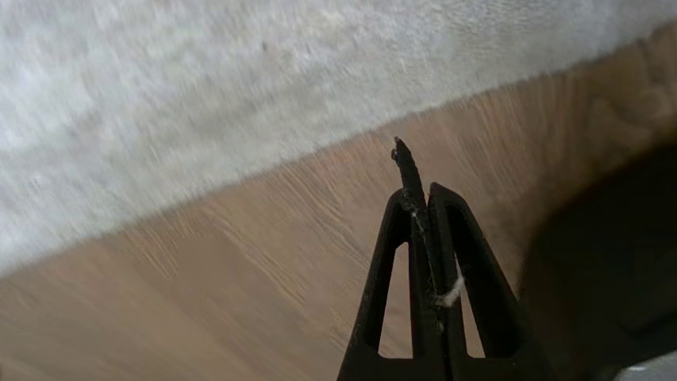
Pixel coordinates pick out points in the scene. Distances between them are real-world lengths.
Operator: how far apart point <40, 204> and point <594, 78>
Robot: ~54.0 centimeters
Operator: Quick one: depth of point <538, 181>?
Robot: 53.3 centimeters, roughly.
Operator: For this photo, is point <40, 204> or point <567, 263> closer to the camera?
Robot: Should be point <567, 263>.
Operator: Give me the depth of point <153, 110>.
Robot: Somewhere near 45.6 centimeters.
